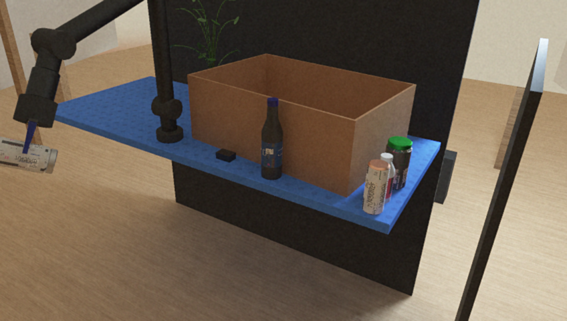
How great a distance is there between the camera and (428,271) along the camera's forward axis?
80.01 inches

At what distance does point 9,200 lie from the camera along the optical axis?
246.7 centimetres

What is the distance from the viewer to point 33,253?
2.066 metres

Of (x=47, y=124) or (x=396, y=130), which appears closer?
(x=47, y=124)

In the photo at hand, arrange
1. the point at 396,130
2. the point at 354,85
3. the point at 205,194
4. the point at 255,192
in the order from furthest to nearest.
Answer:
the point at 205,194
the point at 255,192
the point at 354,85
the point at 396,130

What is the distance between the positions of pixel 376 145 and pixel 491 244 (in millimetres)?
408

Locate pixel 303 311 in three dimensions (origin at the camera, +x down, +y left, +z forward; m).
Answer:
(0.648, -0.084, 1.783)

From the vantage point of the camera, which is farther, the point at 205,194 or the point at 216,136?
the point at 205,194

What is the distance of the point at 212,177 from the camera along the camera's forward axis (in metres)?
2.256

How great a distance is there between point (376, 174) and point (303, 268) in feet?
3.782

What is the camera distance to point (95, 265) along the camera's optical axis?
200.2cm

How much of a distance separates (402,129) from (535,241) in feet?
4.813

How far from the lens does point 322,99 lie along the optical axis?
4.996 feet

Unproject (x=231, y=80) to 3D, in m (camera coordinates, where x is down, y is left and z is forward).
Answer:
(-0.285, 0.187, 1.486)

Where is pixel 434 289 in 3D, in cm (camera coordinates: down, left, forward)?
(59.5, -69.6, 192.5)

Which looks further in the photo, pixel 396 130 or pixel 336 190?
pixel 396 130

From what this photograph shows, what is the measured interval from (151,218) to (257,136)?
1365mm

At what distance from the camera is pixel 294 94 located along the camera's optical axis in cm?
159.1

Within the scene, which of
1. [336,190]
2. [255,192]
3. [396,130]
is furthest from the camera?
[255,192]

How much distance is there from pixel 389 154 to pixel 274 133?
0.306 meters

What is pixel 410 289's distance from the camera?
186.8 centimetres

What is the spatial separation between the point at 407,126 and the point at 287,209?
88.1 cm

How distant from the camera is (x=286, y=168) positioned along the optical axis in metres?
1.207
